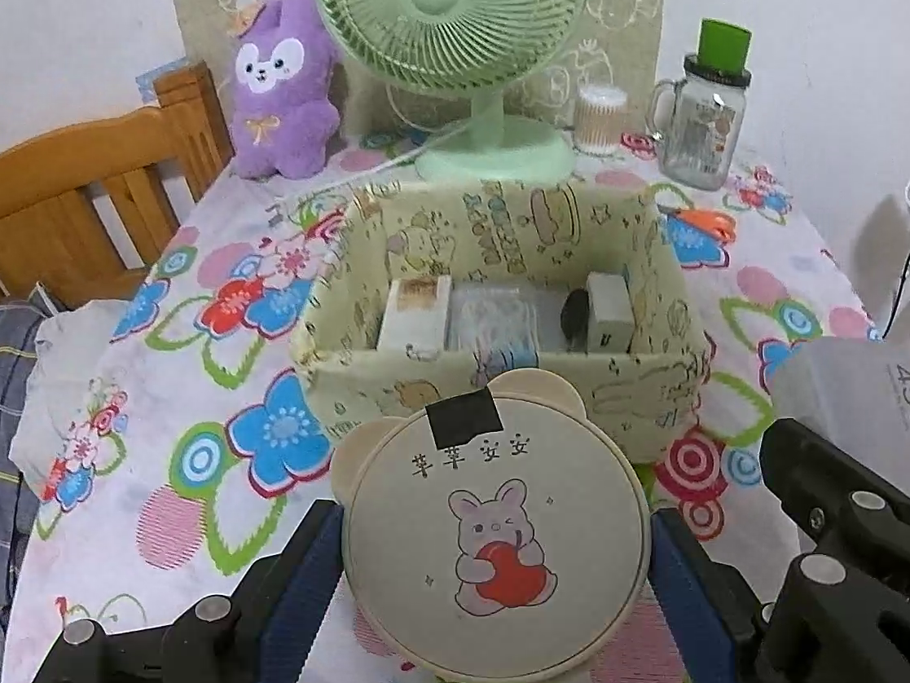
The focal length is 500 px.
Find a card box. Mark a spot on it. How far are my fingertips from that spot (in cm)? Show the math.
Where the fingertips would meet: pixel (492, 509), depth ≈ 13.1 cm
Card box: pixel (416, 315), depth ≈ 33.2 cm
Forward = object depth - fingertip depth = 33.2 - 13.1 = 20.1 cm
Right of the fingertips ≈ -5.1 cm
Down from the fingertips ≈ -7.7 cm
Total distance = sqrt(forward^2 + right^2 + down^2) = sqrt(20.1^2 + (-5.1)^2 + (-7.7)^2) = 22.1 cm
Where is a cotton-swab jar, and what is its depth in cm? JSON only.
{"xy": [600, 119], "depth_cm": 49.6}
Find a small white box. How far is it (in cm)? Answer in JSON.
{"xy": [606, 319], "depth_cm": 30.7}
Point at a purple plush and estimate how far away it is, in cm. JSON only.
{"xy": [280, 86], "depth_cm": 43.6}
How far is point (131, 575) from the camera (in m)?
0.24
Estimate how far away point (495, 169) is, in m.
0.47
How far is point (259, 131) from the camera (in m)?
0.46
